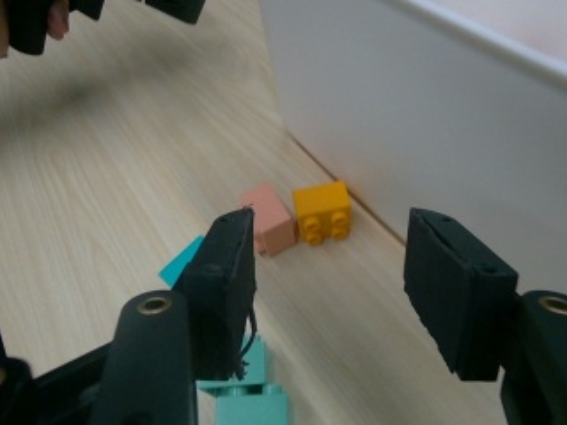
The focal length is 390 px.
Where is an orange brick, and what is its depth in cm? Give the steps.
Location: (323, 213)
Opposite edges: (297, 217), (351, 207)
Span in the image = √((351 − 297)² + (217 − 207)²) = 55 px
Actual span ≈ 3.1 cm
Distance = focal length × actual span / span in the image = 390 × 3.1 / 55 = 22.0 cm
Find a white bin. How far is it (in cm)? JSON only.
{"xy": [498, 160], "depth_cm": 12.8}
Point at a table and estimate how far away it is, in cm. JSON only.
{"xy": [100, 177], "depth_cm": 28.8}
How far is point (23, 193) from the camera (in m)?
0.285
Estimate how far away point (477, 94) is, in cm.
11.9
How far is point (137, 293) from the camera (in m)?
0.234
